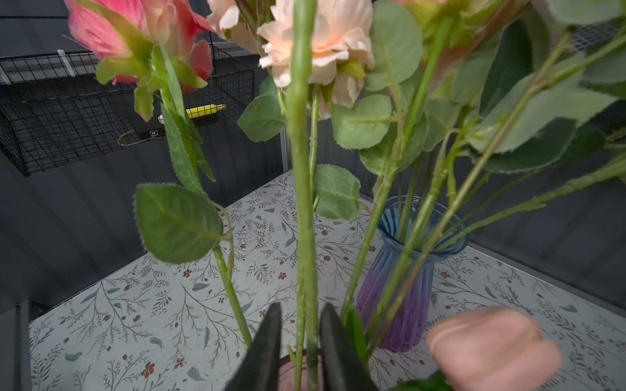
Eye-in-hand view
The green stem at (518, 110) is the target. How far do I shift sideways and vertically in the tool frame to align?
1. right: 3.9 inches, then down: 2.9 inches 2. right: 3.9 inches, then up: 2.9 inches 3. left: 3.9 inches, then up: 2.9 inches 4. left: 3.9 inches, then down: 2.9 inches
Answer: 2.
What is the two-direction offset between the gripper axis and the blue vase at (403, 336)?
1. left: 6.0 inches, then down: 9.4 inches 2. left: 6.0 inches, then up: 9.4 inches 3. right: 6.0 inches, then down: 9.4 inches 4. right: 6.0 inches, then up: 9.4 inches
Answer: 3.
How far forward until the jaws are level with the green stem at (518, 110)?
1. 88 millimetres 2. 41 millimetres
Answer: 2.
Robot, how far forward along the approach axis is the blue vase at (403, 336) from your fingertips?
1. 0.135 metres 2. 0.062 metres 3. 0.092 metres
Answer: 1.
